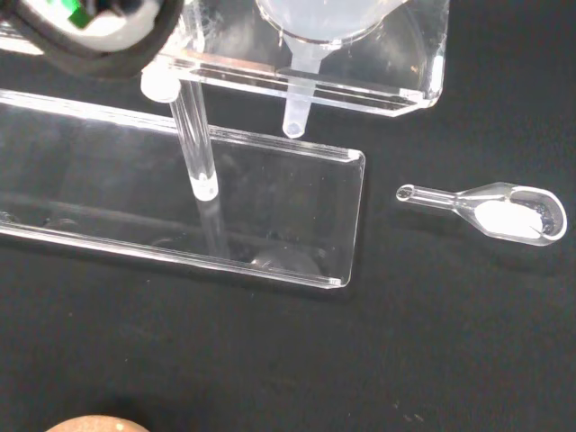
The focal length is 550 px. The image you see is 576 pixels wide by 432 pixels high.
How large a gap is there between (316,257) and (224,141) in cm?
10.1

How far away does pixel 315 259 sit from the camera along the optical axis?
1.127ft

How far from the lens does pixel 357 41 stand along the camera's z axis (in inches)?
7.06

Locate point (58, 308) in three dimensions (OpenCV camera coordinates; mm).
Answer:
(-136, 54, 325)

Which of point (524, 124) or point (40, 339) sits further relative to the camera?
point (524, 124)

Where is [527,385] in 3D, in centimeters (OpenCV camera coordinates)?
(13.8, 9.9, 32.4)

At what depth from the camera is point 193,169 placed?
31.1 centimetres

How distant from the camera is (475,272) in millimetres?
347

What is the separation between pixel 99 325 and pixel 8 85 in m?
0.18

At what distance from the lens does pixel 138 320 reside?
32.5cm

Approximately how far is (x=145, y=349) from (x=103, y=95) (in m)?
0.18

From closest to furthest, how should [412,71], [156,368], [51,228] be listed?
[412,71]
[156,368]
[51,228]

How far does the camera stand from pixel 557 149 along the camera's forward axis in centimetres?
38.3

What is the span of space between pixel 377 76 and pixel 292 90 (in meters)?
0.03

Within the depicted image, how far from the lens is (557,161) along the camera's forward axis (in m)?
0.38

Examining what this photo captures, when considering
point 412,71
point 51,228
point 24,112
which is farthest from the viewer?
point 24,112

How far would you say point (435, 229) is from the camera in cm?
35.6

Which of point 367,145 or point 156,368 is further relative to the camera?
point 367,145

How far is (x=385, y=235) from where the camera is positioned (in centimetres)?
35.3

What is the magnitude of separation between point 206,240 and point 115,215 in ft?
0.20

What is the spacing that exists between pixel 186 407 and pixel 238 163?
0.15 meters

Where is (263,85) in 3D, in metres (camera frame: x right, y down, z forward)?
(-0.009, -0.043, 0.179)

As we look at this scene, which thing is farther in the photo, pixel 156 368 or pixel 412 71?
pixel 156 368
